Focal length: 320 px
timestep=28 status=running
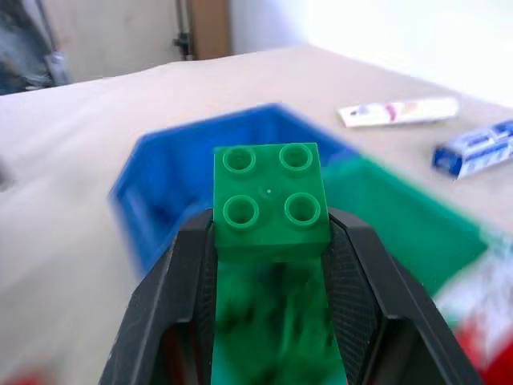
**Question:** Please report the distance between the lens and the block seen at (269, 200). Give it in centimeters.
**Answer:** 9.1

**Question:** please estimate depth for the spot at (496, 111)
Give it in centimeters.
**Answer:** 48.0

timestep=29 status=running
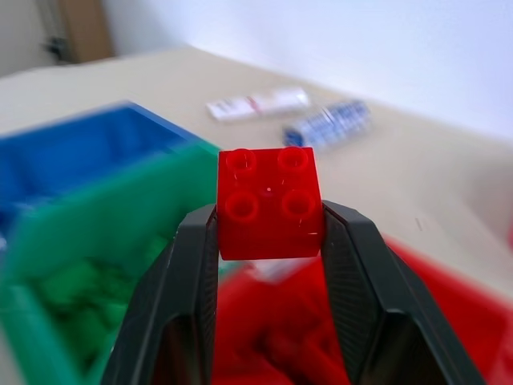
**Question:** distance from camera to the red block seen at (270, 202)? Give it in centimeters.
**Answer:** 9.3

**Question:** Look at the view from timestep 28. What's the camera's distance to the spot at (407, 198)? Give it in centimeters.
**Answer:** 21.3

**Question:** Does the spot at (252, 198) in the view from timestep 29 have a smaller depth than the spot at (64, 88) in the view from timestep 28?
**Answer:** Yep.

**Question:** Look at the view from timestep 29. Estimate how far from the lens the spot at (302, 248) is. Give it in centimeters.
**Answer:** 9.3

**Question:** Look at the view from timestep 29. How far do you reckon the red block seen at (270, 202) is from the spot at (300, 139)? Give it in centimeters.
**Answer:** 33.3

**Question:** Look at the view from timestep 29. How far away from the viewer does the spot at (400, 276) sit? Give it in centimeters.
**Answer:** 6.2

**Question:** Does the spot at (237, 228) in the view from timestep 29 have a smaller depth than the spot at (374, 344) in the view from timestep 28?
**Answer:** Nope.

